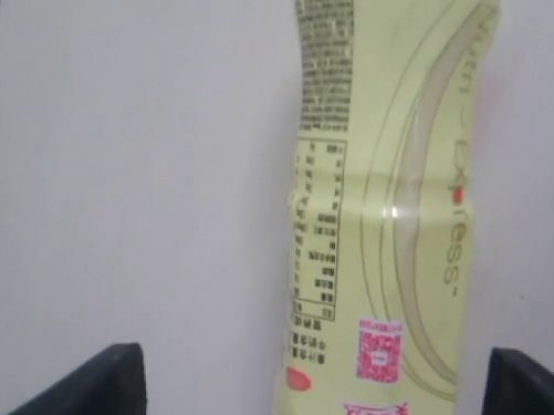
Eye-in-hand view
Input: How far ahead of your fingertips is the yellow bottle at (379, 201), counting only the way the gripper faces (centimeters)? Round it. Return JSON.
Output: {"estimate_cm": 5}
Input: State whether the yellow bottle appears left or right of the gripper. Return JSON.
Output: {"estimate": "right"}
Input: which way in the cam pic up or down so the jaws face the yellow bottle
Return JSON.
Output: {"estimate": "up"}
